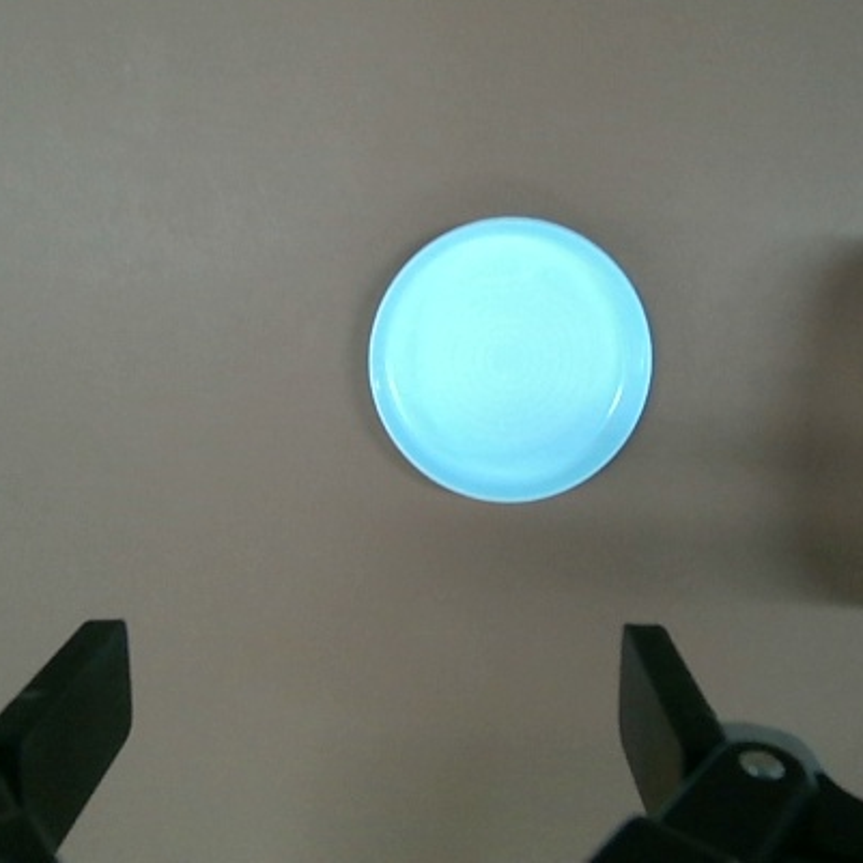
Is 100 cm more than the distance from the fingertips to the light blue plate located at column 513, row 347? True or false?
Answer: true
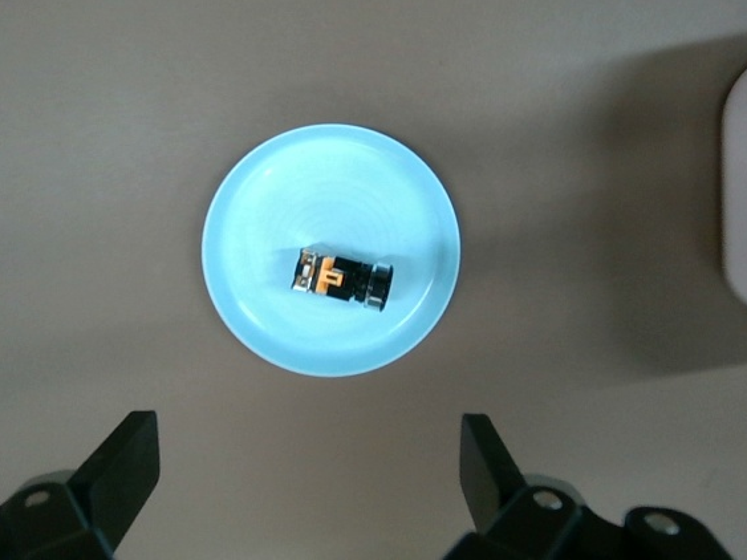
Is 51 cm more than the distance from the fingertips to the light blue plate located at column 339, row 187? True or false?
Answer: true
